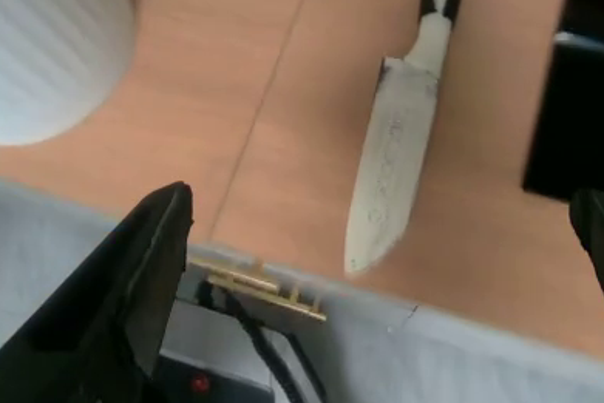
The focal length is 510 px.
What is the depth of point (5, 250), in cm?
120.3
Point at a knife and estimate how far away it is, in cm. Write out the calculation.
Location: (403, 110)
Opposite edges: (374, 97), (434, 111)
Size in pixels = √((434 - 374)² + (111 - 97)²) = 62 px
Physical size ≈ 4.3 cm
Distance from the camera = focal length · physical size / size in pixels = 510 · 4.3 / 62 = 35.4 cm
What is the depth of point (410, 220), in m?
0.332
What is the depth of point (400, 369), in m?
1.043
